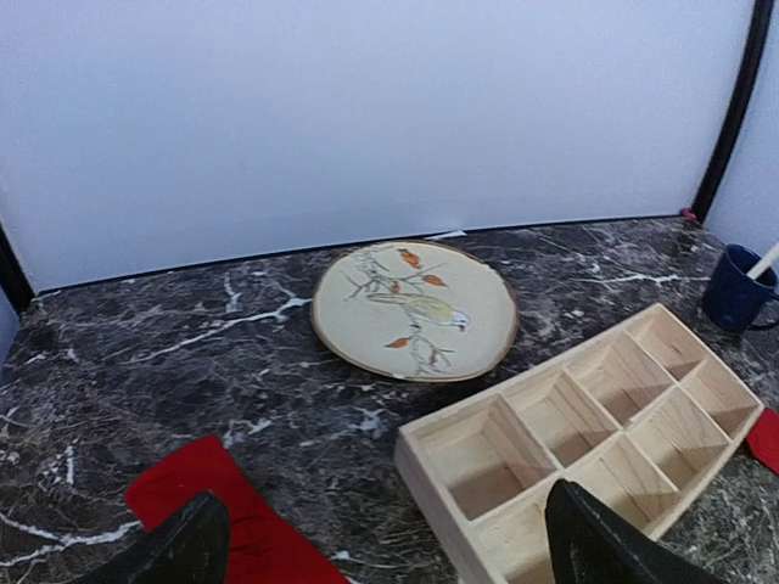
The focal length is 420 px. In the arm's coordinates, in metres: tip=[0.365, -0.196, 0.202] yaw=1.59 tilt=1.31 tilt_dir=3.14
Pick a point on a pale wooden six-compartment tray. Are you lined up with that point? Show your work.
Pale wooden six-compartment tray: at (663, 422)
Spot straight below the gripper: below the image
Error right in the image ≈ 0.262 m
Error up in the image ≈ 0.123 m
Image right, in the arm's axes = (cos(yaw), sin(yaw)) = (cos(1.59), sin(1.59)) = (-0.019, 1.000)
Image up, in the arm's axes = (-sin(yaw), cos(yaw)) = (-1.000, -0.019)
Move = error right × image right + error up × image up = 0.262 × (-0.019, 1.000) + 0.123 × (-1.000, -0.019) = (-0.128, 0.260) m
New position = tip + move = (0.365, -0.196) + (-0.128, 0.260) = (0.237, 0.064) m
Distance to move = √((-0.128)² + 0.260²) = 0.290 m
Lined up (within 0.02 m)? 0.290 ≥ 0.02, so no
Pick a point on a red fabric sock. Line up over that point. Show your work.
Red fabric sock: at (269, 552)
Spot straight below the gripper: below the image
Error right in the image ≈ -0.066 m
Error up in the image ≈ 0.037 m
Image right, in the arm's axes = (cos(yaw), sin(yaw)) = (cos(1.59), sin(1.59)) = (-0.019, 1.000)
Image up, in the arm's axes = (-sin(yaw), cos(yaw)) = (-1.000, -0.019)
Move = error right × image right + error up × image up = -0.066 × (-0.019, 1.000) + 0.037 × (-1.000, -0.019) = (-0.036, -0.067) m
New position = tip + move = (0.365, -0.196) + (-0.036, -0.067) = (0.329, -0.263) m
Distance to move = √((-0.036)² + (-0.067)²) = 0.076 m
Lined up already (within 0.02 m)? 0.076 ≥ 0.02, so no
